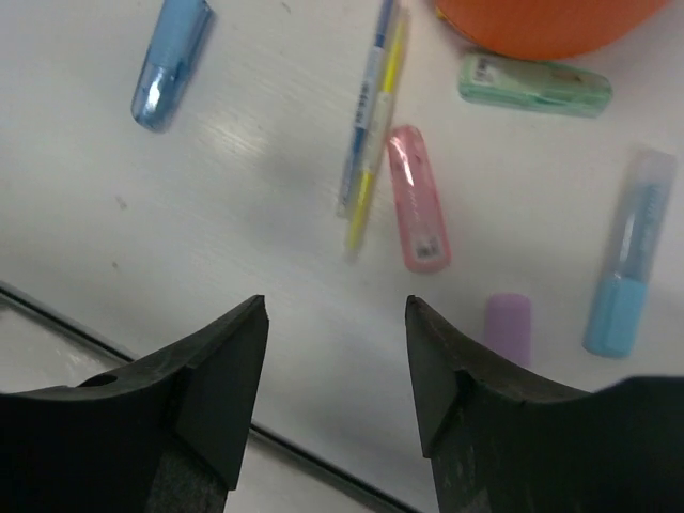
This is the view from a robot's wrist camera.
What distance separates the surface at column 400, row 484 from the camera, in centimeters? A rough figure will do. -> 25 centimeters
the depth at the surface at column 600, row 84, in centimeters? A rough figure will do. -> 23 centimeters
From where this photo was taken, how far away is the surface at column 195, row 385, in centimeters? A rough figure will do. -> 8 centimeters
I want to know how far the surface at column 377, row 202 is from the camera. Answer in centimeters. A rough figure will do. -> 25 centimeters
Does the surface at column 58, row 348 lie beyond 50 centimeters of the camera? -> no
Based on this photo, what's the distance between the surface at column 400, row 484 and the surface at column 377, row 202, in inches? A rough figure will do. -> 7 inches
